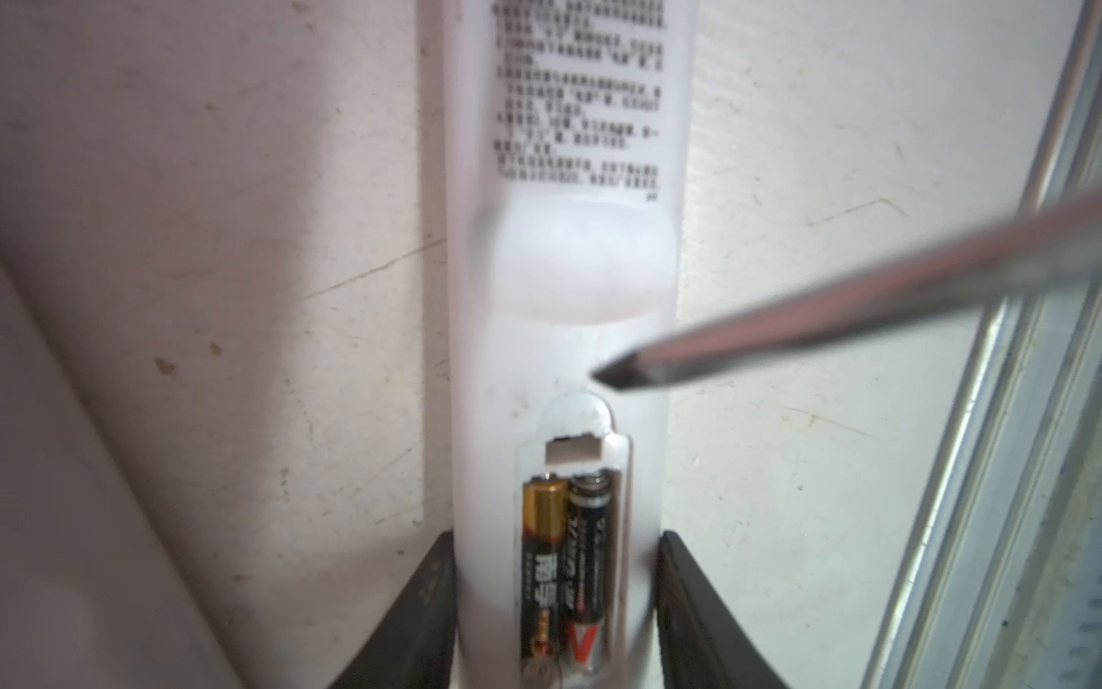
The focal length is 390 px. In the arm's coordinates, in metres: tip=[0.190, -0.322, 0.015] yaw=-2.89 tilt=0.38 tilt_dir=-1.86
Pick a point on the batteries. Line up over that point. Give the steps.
Batteries: pixel (567, 567)
Going straight down, the gripper lands at: (551, 562)
Gap right in the image ≈ 0.001 m
Gap up in the image ≈ 0.008 m
Image right, in the arm's axes = (cos(yaw), sin(yaw)) = (cos(-2.89), sin(-2.89)) = (-0.969, -0.249)
Image up, in the arm's axes = (-sin(yaw), cos(yaw)) = (0.249, -0.969)
Move = gap right · image right + gap up · image up = 0.001 · (-0.969, -0.249) + 0.008 · (0.249, -0.969) = (0.001, -0.008) m
Goal = tip + move = (0.190, -0.322) + (0.001, -0.008) = (0.191, -0.330) m
Distance to move = √(0.001² + (-0.008)²) = 0.008 m
Lined up already (within 0.02 m)? 0.008 < 0.02, so yes
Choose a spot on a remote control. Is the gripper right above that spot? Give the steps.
Remote control: pixel (567, 268)
Going straight down, the gripper lands at: (551, 562)
Gap right in the image ≈ 0.000 m
Gap up in the image ≈ 0.066 m
Image right, in the arm's axes = (cos(yaw), sin(yaw)) = (cos(-2.89), sin(-2.89)) = (-0.969, -0.249)
Image up, in the arm's axes = (-sin(yaw), cos(yaw)) = (0.249, -0.969)
Move = gap right · image right + gap up · image up = 0.000 · (-0.969, -0.249) + 0.066 · (0.249, -0.969) = (0.016, -0.064) m
Goal = tip + move = (0.190, -0.322) + (0.016, -0.064) = (0.206, -0.386) m
Distance to move = √(0.016² + (-0.064)²) = 0.066 m
Lined up (within 0.02 m)? 0.066 ≥ 0.02, so no
